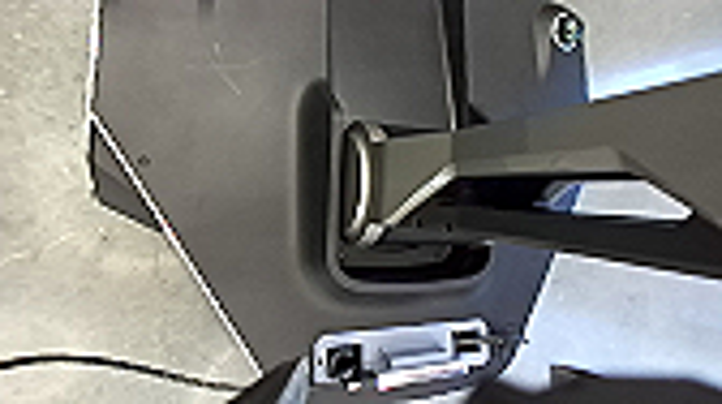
1. What's the depth to the pale floor near 655,49? No need to be exact.
About 1119 mm
2. Is it the spot at pixel 444,204 or the spot at pixel 131,229 that's farther from the camera?
The spot at pixel 131,229
3. which is deeper the spot at pixel 10,105 or the spot at pixel 225,264
The spot at pixel 10,105
4. Distance of the spot at pixel 148,238 from the lens? No need to be exact.
About 655 mm
5. Let me know the depth of the spot at pixel 668,23. No need to be exact.
About 1133 mm
6. Distance of the spot at pixel 466,376 from the lens? No need to be exact.
About 477 mm
7. Roughly how far is the pale floor near 655,49 from the spot at pixel 225,264 in the actual scene? No need to be exact.
About 1325 mm
